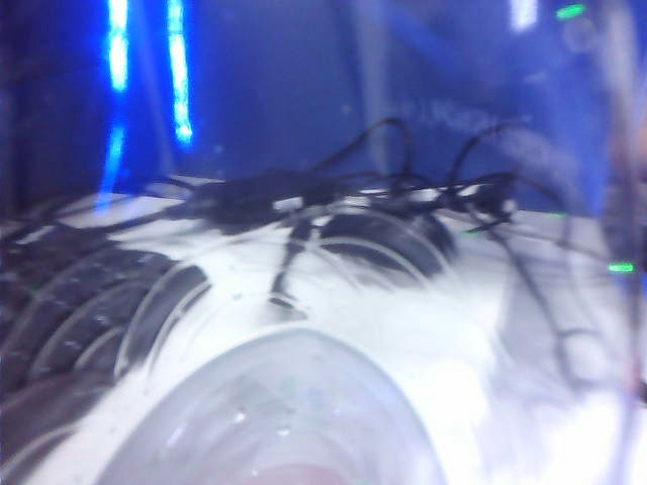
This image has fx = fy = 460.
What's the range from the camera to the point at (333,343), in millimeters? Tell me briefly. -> The z-distance from the camera to the point at (333,343) is 268 millimeters.
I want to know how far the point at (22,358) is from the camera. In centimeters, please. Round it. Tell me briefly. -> The z-distance from the camera to the point at (22,358) is 24 centimeters.
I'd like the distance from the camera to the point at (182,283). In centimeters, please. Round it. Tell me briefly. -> From the lens, the point at (182,283) is about 30 centimeters away.
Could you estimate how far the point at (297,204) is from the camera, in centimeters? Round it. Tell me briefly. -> Looking through the camera, the point at (297,204) is about 42 centimeters away.
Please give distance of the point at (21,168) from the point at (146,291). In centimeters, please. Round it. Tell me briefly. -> distance from the point at (21,168) to the point at (146,291) is roughly 30 centimeters
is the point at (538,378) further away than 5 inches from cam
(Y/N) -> Y
